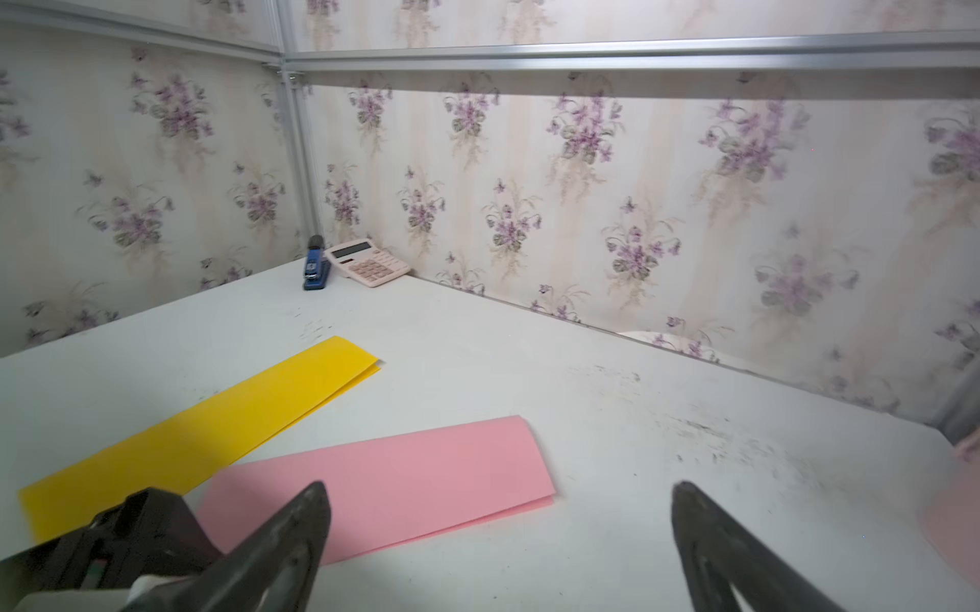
(1) Align with the pink paper at column 426, row 483: left or right?
Solution: left
(2) What forward distance along the tool axis separates the fingertips from the pink paper at column 426, row 483 (cm)? Number only.
Solution: 15.3
